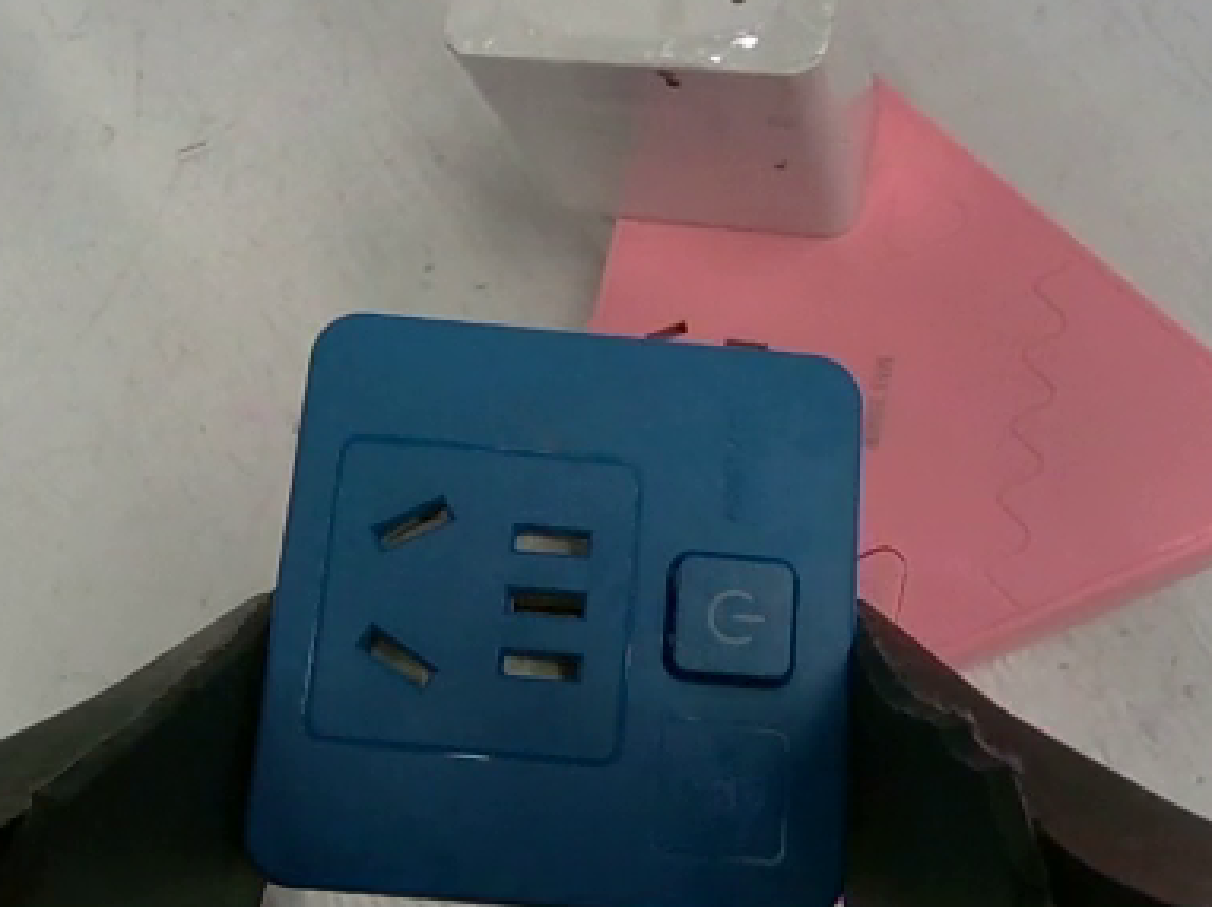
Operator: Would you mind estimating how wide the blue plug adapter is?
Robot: 2.2 inches
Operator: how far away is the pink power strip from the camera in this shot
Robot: 7.7 inches
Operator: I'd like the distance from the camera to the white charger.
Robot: 6.5 inches
